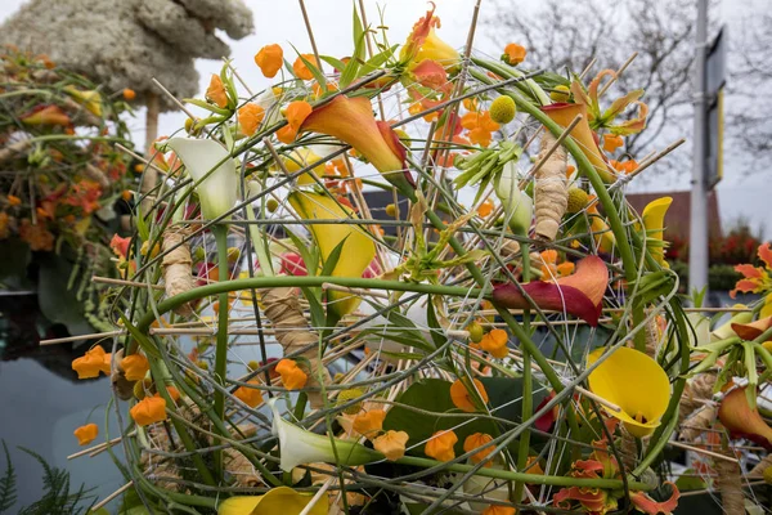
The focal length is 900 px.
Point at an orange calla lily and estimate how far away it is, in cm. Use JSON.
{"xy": [363, 135], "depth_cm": 73.8}
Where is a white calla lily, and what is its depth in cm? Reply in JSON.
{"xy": [314, 446], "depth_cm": 69.0}
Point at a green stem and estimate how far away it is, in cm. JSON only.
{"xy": [296, 283], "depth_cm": 66.4}
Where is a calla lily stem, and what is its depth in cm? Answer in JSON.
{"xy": [220, 334], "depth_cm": 71.4}
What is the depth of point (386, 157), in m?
0.736
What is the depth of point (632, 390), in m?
0.738
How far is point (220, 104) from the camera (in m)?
0.826
